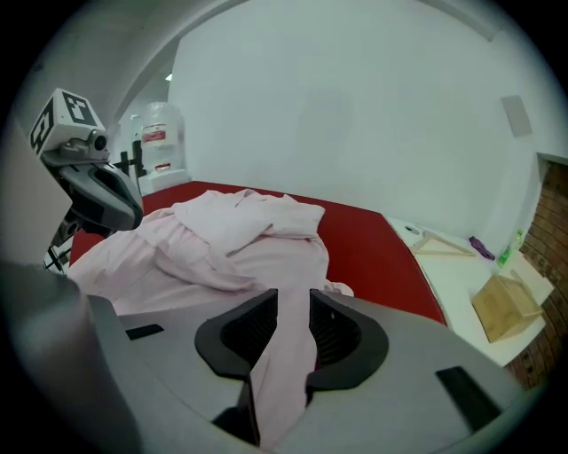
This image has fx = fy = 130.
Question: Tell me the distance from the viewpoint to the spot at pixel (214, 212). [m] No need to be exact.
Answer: Depth: 0.37m.

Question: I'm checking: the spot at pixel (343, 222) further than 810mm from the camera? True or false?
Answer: False.

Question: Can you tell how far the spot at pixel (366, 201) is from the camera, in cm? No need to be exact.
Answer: Somewhere near 55cm.

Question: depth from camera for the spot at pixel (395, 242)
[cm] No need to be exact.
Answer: 33cm, roughly.

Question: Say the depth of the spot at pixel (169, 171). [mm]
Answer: About 669mm.

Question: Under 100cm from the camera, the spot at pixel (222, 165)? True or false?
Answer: True.

